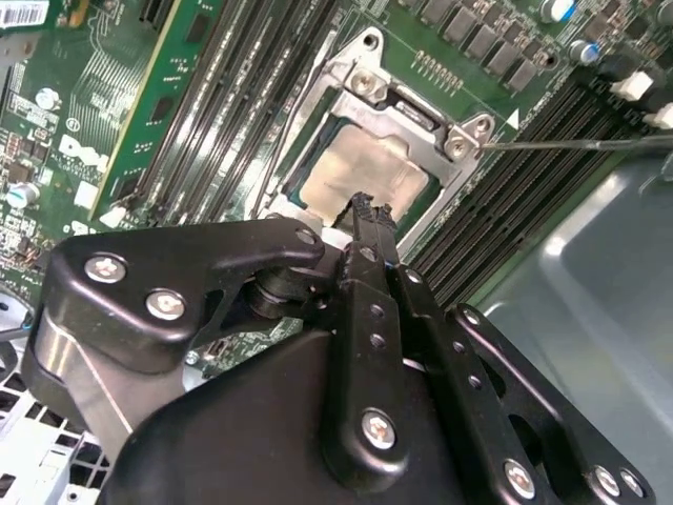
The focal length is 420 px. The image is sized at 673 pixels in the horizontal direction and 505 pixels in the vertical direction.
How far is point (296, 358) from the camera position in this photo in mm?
77

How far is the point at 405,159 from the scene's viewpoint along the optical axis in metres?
0.168

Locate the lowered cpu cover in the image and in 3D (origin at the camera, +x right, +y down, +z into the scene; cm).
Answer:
(339,74), at (0.2, -6.6, 15.5)

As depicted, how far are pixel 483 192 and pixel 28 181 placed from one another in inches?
7.63

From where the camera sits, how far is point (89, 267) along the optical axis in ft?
0.223

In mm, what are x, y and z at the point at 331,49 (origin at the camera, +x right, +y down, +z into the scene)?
(-1, -73, 152)

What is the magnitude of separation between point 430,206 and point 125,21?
137 millimetres

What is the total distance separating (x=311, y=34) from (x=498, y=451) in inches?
5.56

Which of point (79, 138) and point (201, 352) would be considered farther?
point (201, 352)

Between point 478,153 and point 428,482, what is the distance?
0.139 m

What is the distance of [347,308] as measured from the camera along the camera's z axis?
3.52 inches

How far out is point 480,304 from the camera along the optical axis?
0.214 m

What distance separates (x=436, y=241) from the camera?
0.194 m

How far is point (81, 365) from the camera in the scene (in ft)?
0.217

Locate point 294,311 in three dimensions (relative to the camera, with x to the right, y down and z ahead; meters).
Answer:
(-0.011, 0.016, 0.111)

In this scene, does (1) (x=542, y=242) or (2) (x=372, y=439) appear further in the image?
(1) (x=542, y=242)

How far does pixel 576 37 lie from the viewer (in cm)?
15.2

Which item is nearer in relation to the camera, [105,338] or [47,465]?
[105,338]
